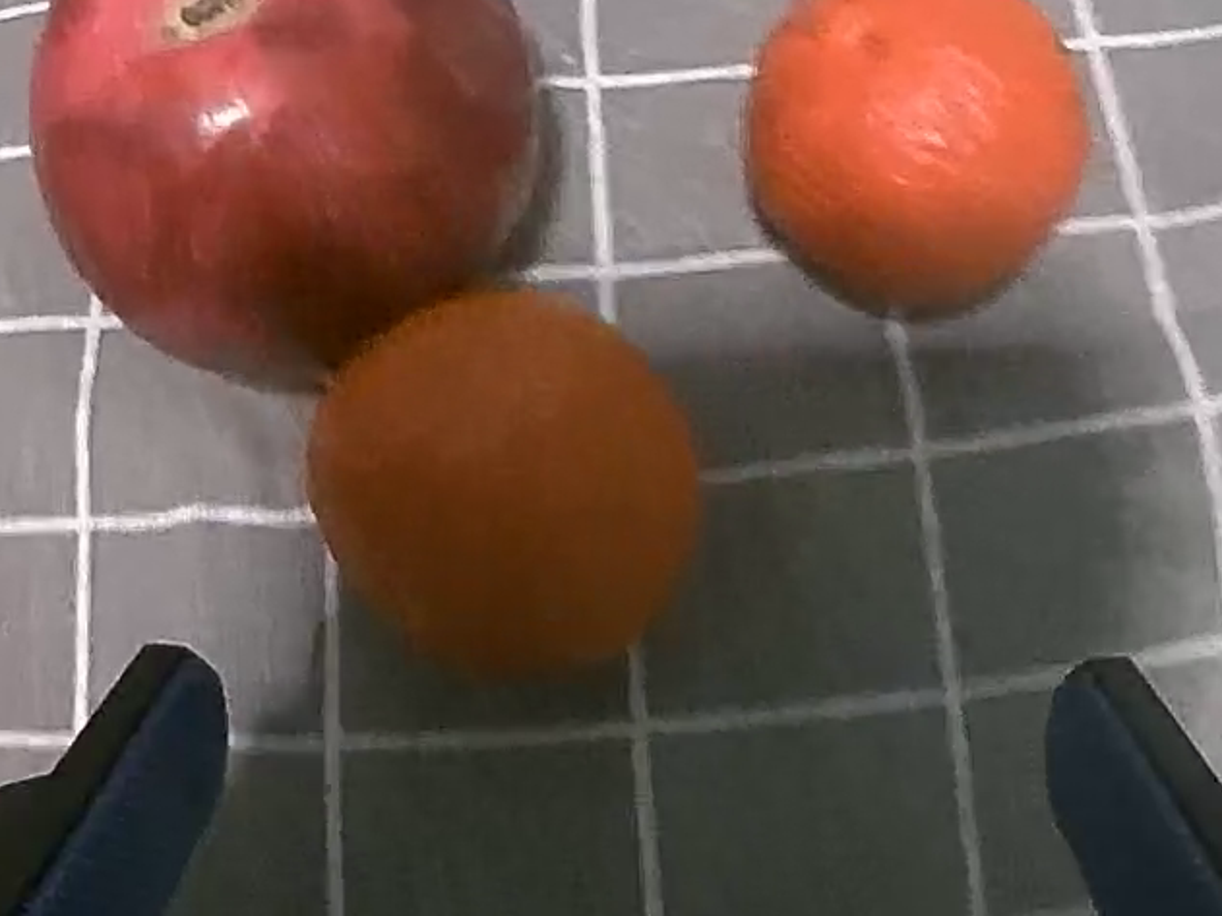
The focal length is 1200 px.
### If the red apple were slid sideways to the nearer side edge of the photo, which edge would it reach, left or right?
left

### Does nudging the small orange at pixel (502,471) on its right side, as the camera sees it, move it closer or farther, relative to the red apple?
closer

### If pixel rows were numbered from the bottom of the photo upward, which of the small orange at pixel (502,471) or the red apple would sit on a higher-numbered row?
the red apple

